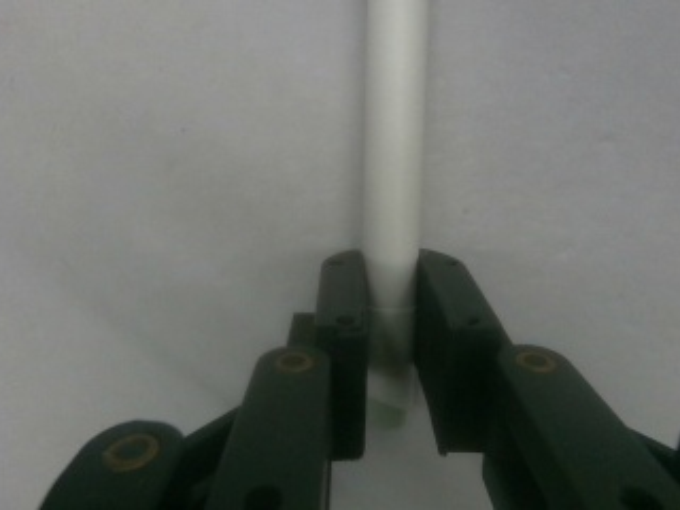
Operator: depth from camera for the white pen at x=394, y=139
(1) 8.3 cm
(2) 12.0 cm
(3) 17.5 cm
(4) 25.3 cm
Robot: 1
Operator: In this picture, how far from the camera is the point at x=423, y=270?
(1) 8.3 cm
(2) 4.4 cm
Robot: 1
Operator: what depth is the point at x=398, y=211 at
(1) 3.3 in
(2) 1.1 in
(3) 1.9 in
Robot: 1
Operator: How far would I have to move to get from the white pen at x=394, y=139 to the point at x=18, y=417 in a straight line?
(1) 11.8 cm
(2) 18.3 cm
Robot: 1
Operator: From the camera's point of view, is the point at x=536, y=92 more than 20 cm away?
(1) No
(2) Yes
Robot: 1
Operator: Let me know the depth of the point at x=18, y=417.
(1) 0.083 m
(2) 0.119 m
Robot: 2
